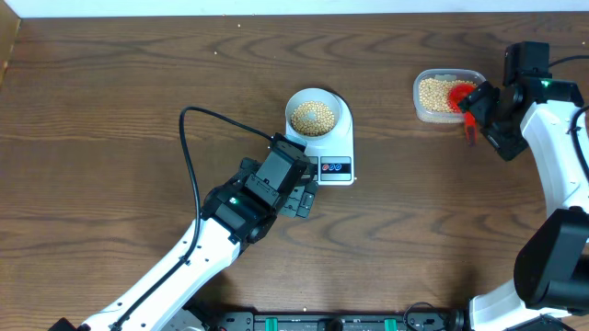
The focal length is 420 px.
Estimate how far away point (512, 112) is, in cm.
61.0
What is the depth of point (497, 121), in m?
0.691
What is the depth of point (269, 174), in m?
0.564
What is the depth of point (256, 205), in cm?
53.7
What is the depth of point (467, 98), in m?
0.780
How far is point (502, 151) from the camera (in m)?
0.745
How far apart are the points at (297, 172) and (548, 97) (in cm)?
34.5
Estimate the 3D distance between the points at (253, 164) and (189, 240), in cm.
23.2
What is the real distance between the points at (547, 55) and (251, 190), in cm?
48.0
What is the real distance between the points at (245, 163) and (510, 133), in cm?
46.8
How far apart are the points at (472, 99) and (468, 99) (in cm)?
0.8
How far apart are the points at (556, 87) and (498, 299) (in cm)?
30.3
